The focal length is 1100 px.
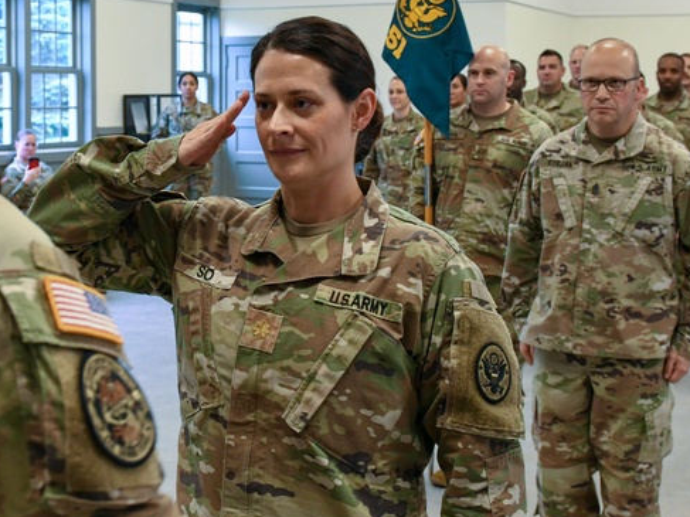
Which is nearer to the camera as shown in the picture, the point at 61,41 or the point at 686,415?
the point at 686,415

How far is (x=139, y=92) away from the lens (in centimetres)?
1096

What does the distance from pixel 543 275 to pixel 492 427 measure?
1.99m

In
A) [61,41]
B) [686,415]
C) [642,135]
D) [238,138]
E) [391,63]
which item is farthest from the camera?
[238,138]

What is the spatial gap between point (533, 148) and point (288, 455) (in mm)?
3296

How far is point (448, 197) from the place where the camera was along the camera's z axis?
16.2ft

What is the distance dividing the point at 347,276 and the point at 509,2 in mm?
9760

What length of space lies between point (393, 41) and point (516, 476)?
296 cm

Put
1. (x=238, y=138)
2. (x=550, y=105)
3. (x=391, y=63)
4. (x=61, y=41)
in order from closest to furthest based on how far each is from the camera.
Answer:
(x=391, y=63) → (x=550, y=105) → (x=61, y=41) → (x=238, y=138)

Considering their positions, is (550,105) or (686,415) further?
(550,105)

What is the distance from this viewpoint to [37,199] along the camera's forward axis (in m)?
1.85

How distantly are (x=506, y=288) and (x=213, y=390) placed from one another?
2118mm

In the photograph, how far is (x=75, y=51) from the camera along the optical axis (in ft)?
33.3

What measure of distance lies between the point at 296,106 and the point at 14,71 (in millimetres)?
8279

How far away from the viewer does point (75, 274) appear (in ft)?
3.03

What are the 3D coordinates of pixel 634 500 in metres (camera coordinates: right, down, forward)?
(0.84, 0.71, 3.41)

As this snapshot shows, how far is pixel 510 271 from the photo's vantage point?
378cm

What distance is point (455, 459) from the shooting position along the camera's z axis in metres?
1.69

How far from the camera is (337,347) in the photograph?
1730 mm

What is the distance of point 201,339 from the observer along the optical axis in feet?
6.00

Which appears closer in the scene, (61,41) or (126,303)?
(126,303)

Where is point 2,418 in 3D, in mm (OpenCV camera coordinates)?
(-267, 125, 845)

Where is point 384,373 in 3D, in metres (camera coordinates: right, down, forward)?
(0.06, 0.18, 1.73)
